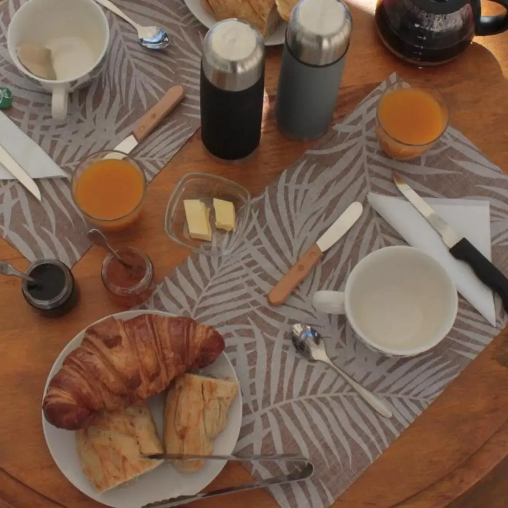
[request] How far off is the grey thermos flask located at (313, 65) from whoever took this picture (m)? Round it.
[reply] about 1.1 meters
[request] How distant is the grey thermos flask located at (313, 65) from the spot at pixel (252, 179) (m)? Round it.
[reply] about 0.2 meters
[request] is the palm leaf patterned placemat located at (91, 104) closer than 0.5 meters to the camera
Write 1 for yes and 0 for no.
[reply] 0
[request] Depth of the golden croissant located at (126, 365) from the viewer (m)? Round it.
[reply] about 1.1 meters
[request] In this picture, how far from the camera is the white ceramic mug located at (395, 300) (m)? Round it.
[reply] about 1.2 meters
[request] what depth is the spot at pixel (252, 179) at
[m] Round it.
[reply] about 1.3 meters
[request] What's the depth of the spot at pixel (301, 106) in this frame (m)? Round it.
[reply] about 1.2 meters
[request] How far is the spot at pixel (108, 81) from where the picture was taken (m)? Round it.
[reply] about 1.3 meters
